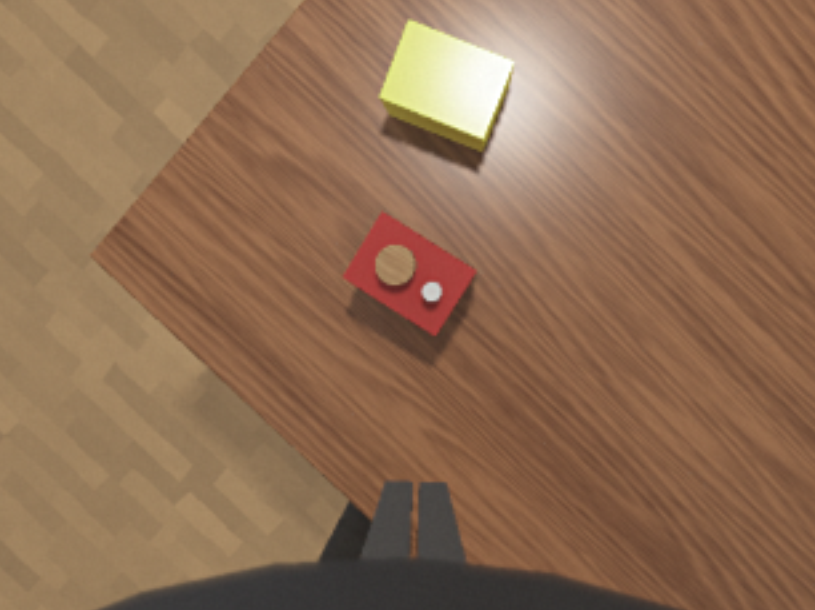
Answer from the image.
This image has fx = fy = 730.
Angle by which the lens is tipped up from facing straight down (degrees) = 6
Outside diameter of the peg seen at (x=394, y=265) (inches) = 1.0
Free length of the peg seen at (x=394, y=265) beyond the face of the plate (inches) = 0.6
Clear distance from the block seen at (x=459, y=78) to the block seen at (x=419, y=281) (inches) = 2.6
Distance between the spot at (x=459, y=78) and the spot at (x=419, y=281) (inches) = 5.2
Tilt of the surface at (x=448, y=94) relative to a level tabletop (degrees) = 0
